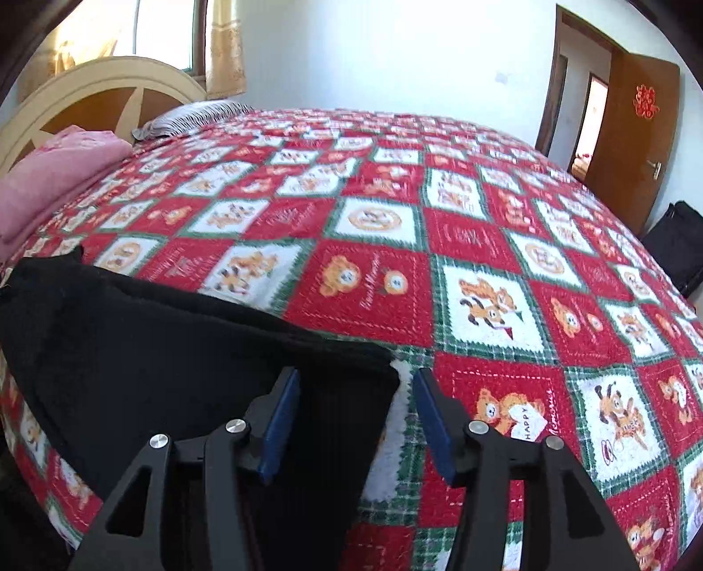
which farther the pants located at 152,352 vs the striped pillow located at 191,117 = the striped pillow
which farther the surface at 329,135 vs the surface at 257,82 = the surface at 257,82
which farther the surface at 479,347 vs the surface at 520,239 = the surface at 520,239
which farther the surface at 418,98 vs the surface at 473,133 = the surface at 418,98
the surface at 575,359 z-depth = 14 centimeters
